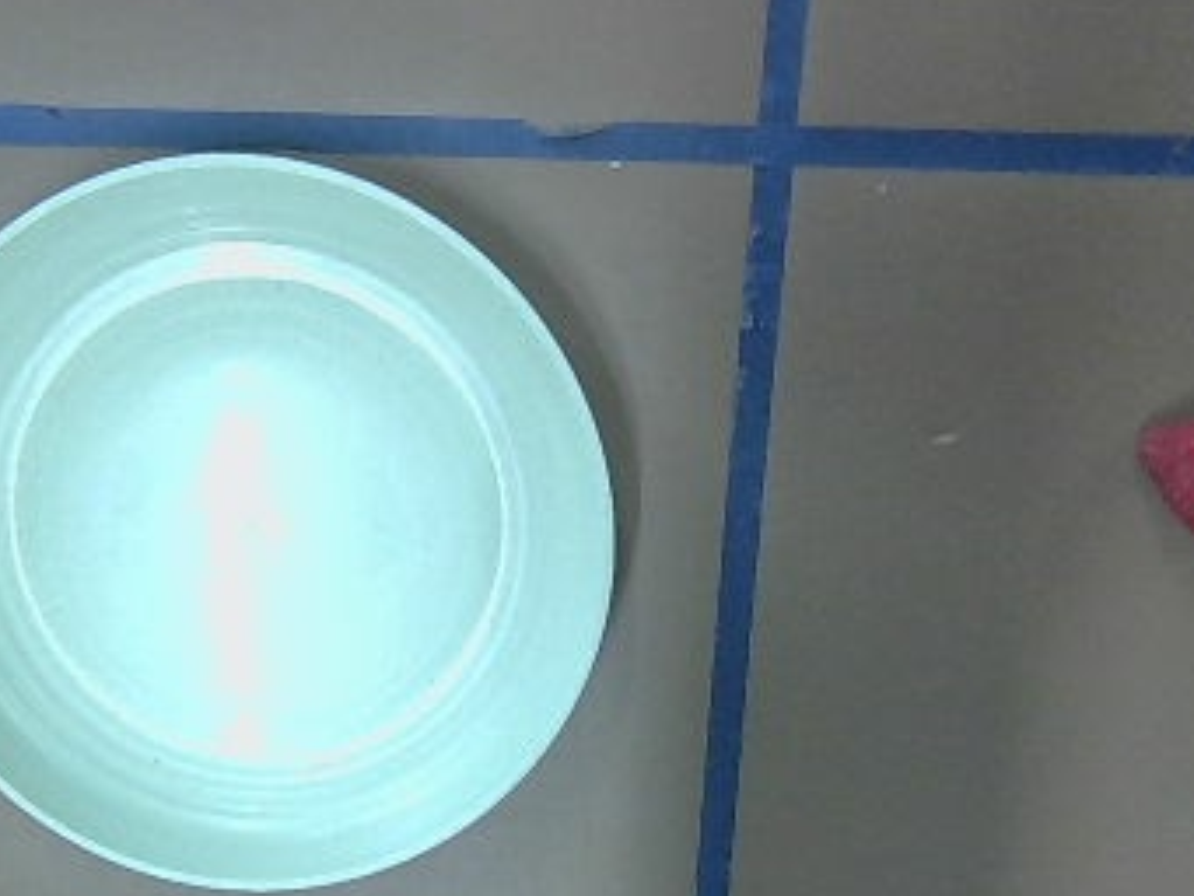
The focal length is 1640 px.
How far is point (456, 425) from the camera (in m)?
0.434
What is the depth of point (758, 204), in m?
0.422
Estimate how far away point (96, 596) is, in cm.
45.6
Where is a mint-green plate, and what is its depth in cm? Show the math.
Pixel: (246, 526)
Edges: (243, 155), (243, 887)
Apparent size = 887 − 155 = 732 px
True size ≈ 19.7 cm
Distance from the camera = focal length × true size ÷ apparent size = 1640 × 19.7 ÷ 732 = 44.1 cm
